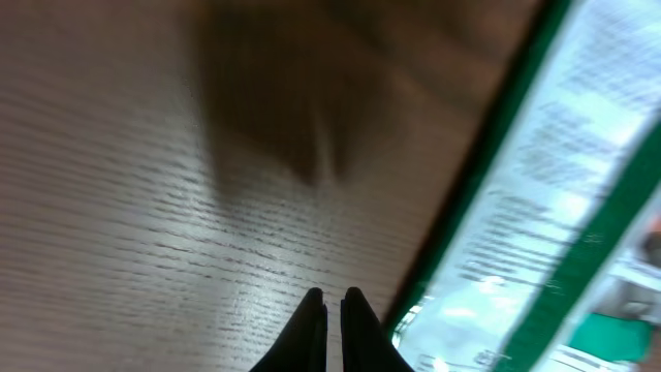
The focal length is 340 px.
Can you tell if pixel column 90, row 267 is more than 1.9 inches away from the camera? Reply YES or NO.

YES.

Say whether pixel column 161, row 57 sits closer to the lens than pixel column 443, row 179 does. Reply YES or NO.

YES.

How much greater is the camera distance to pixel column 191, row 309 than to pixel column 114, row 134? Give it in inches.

1.0

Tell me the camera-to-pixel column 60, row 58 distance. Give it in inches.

3.7

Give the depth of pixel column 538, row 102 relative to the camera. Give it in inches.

4.4

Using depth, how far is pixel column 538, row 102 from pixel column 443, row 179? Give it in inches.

1.6

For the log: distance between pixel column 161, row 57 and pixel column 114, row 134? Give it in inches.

1.1

